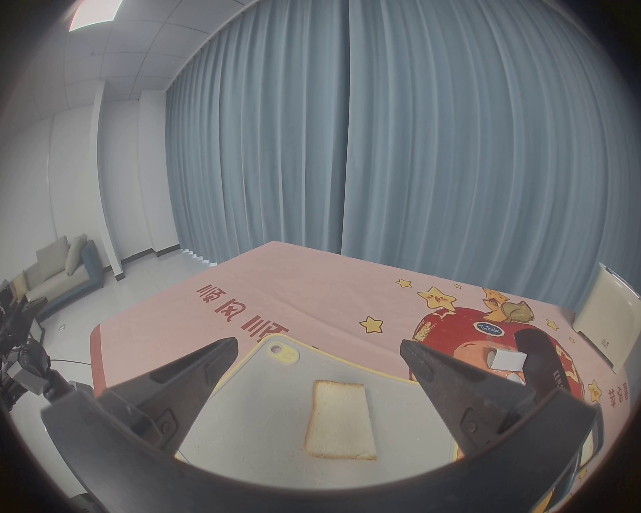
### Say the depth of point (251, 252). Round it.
~51 cm

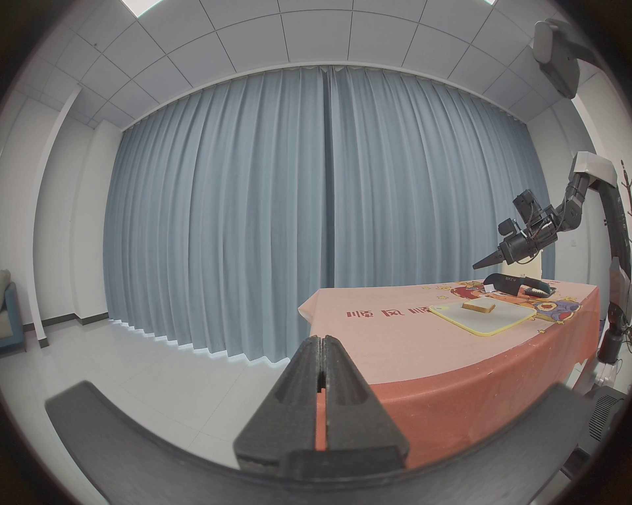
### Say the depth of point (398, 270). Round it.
~116 cm

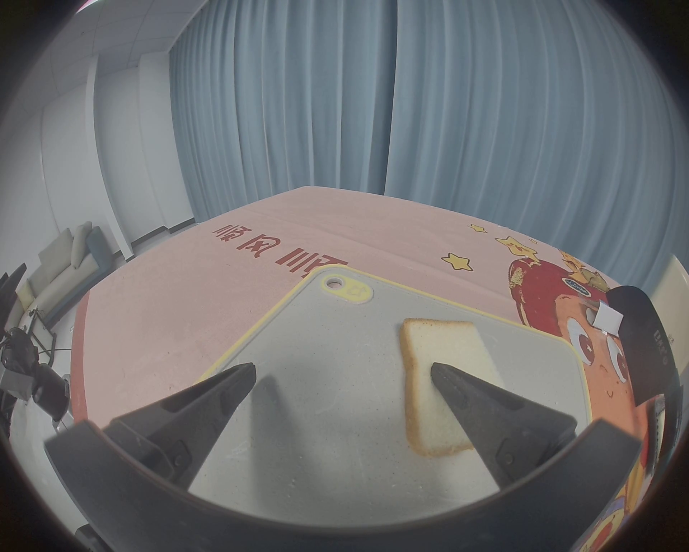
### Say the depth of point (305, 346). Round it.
~11 cm

